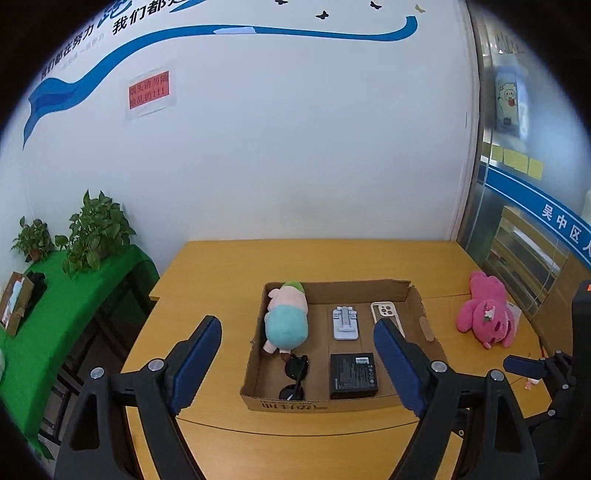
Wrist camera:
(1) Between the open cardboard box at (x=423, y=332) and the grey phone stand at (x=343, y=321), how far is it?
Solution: 8.7 inches
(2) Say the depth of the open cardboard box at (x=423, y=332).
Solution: 18.8 inches
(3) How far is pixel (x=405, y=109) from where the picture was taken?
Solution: 25.8 inches
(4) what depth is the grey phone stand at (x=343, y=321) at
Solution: 23.1 inches
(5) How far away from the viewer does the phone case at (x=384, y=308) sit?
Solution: 24.6 inches
